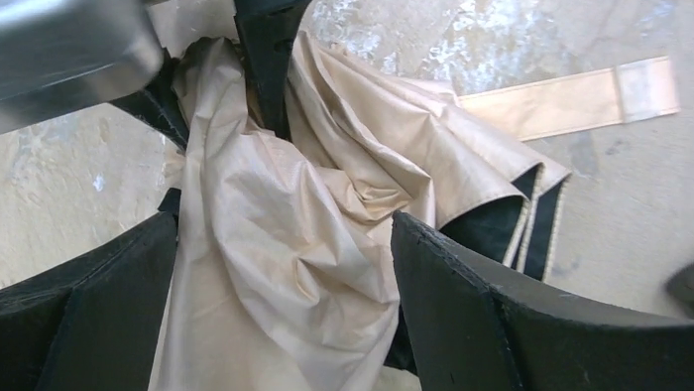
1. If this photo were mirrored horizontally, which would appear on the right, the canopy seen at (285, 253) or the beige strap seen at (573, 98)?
The canopy
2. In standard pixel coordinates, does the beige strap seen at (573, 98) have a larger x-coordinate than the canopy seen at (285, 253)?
Yes
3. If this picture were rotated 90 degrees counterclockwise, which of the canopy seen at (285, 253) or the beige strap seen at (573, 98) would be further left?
The beige strap
